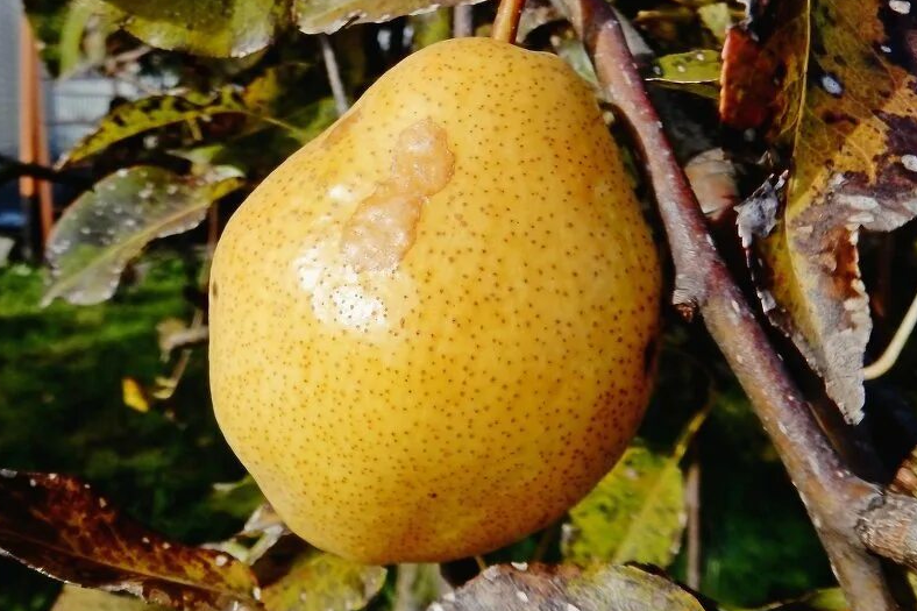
the yellow pear at 438,311 breadth	8 centimetres
